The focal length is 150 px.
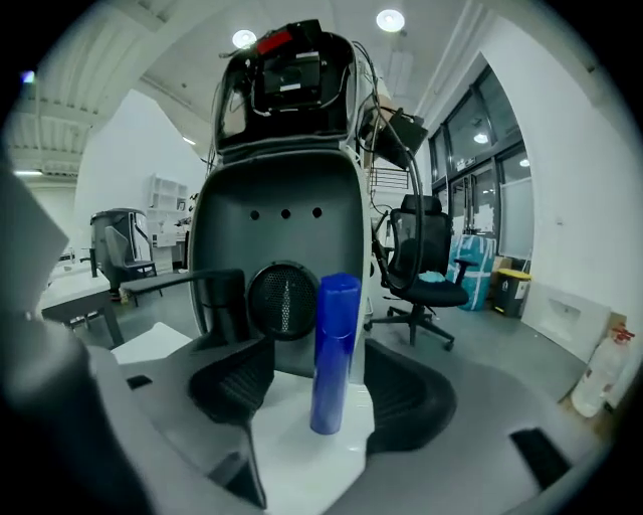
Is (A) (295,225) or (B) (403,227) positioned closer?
(A) (295,225)

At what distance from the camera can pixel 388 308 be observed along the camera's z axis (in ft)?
4.66

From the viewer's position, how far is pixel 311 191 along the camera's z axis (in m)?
0.27

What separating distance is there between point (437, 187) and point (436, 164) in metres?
0.88

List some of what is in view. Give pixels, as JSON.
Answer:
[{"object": "bottle", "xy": [334, 353]}, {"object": "faucet", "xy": [216, 299]}]

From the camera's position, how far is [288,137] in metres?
0.20

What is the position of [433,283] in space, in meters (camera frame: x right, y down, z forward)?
(0.732, 0.127, 0.854)

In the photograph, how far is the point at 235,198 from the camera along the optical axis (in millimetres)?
277

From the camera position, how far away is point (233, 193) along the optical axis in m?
0.27

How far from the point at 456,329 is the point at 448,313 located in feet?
1.13

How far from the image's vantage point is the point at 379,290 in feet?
6.50

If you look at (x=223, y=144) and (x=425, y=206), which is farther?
(x=425, y=206)

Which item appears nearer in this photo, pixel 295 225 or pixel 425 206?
pixel 295 225

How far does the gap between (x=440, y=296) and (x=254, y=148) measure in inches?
38.52

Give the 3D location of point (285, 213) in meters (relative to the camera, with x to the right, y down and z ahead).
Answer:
(-0.073, -0.103, 0.301)

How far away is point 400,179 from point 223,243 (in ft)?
20.72

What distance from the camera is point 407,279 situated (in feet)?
3.12

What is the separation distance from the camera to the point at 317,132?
0.626 ft
